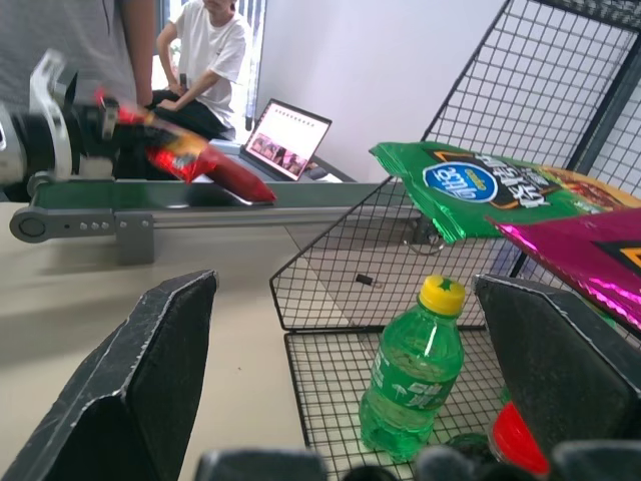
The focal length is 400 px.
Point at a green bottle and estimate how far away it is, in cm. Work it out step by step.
Location: (417, 365)
Edges: (379, 350), (453, 384)
Apparent size = sqrt((453 - 379)^2 + (384 - 350)^2) = 81 px
Actual size ≈ 5.8 cm
Distance = focal length * actual size / apparent size = 400 * 5.8 / 81 = 28.6 cm
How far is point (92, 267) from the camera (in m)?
0.452
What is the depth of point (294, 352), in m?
0.395
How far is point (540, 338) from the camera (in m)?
0.076
